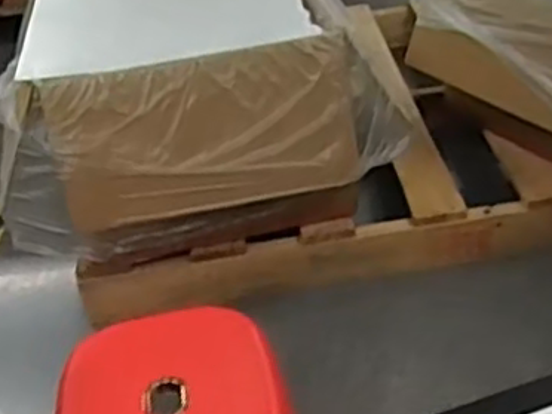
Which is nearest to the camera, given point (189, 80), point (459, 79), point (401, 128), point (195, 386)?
point (195, 386)

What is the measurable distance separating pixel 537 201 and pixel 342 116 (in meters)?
0.39

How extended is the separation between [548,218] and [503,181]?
0.22 metres

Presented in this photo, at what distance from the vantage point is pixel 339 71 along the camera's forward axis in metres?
1.35

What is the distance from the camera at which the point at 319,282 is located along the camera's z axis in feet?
4.81

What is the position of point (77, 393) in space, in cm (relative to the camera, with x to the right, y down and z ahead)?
(-22.1, 21.0, 100.9)

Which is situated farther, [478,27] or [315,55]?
[478,27]

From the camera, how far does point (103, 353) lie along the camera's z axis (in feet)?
3.41

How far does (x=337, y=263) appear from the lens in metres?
1.47

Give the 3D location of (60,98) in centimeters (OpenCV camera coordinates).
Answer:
(-30.6, -15.2, 132.5)

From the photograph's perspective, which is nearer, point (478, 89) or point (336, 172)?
point (336, 172)

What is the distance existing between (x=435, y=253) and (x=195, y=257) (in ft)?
1.32

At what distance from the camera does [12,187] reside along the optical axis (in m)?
1.38

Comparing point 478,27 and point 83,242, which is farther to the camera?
point 478,27

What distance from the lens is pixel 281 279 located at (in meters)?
1.49

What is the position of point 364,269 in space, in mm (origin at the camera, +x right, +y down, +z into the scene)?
(144, 102, 1453)

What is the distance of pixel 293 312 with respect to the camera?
1.45m

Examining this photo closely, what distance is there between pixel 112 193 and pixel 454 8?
26.45 inches

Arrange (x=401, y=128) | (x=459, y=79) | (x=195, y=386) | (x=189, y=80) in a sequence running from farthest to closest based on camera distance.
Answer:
(x=459, y=79) > (x=401, y=128) > (x=189, y=80) > (x=195, y=386)

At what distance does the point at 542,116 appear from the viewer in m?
1.48

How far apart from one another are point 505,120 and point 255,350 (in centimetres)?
83.0

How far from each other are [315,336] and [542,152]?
51.4cm

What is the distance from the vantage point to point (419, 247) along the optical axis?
1.51 metres
